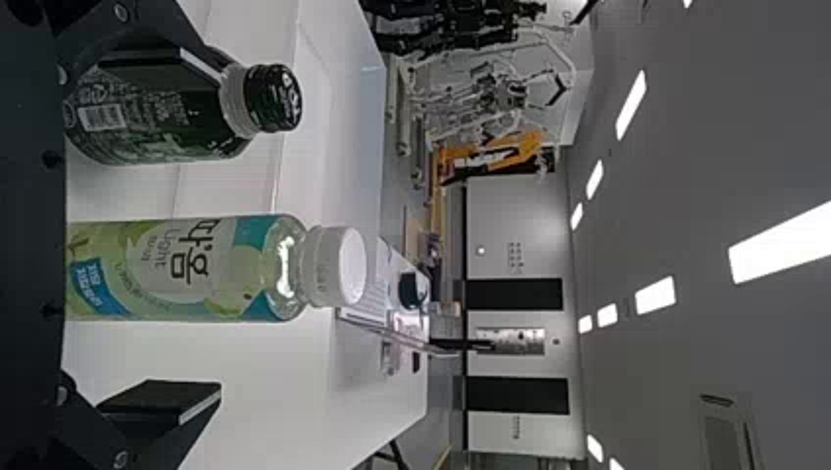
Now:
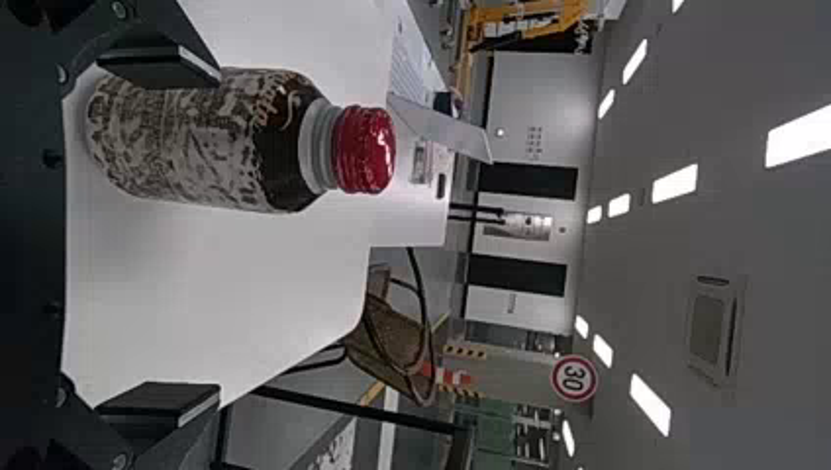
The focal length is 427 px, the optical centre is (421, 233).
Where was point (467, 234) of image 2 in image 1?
[460, 359]
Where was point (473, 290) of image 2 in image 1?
[473, 417]
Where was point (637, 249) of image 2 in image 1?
[634, 363]
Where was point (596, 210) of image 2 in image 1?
[586, 320]
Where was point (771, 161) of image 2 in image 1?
[738, 277]
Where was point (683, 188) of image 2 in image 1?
[664, 300]
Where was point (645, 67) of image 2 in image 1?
[605, 185]
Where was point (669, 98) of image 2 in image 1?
[632, 214]
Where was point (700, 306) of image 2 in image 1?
[710, 428]
